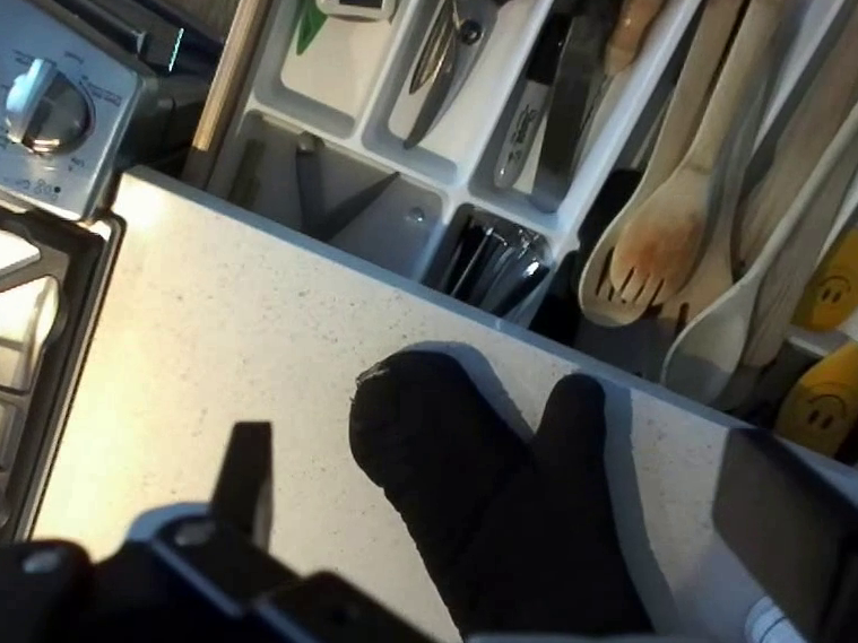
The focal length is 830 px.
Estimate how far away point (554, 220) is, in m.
0.670
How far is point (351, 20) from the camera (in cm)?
64.9
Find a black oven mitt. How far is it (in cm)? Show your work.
Position in the image: (500, 498)
Edges: (401, 516), (604, 475)
Size in the image = √((604 − 401)² + (516 − 475)²) = 207 px
Physical size ≈ 14.5 cm
Distance from the camera = focal length × physical size / size in the image = 830 × 14.5 / 207 = 58.1 cm
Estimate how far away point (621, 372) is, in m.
0.603
